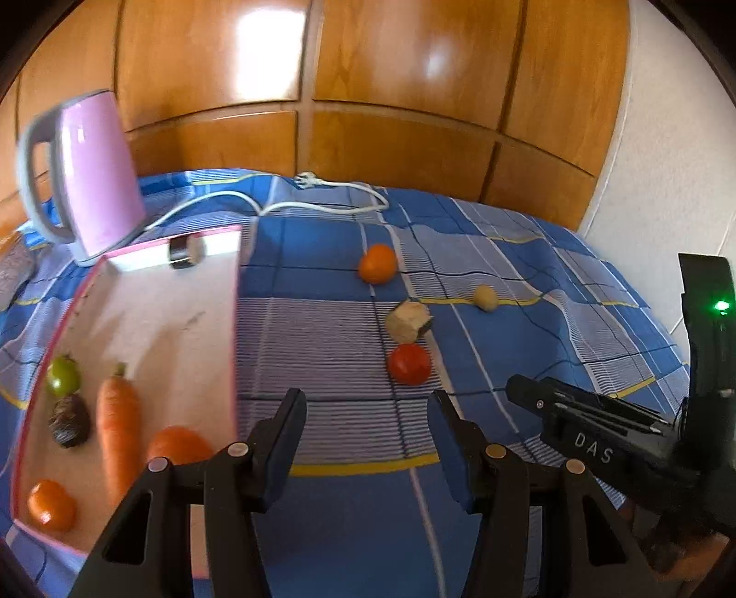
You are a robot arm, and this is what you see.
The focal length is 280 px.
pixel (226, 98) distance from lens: 32.1 centimeters
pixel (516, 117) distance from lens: 40.3 centimeters
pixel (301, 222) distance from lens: 31.9 centimeters
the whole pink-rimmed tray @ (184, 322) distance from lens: 19.9 centimeters
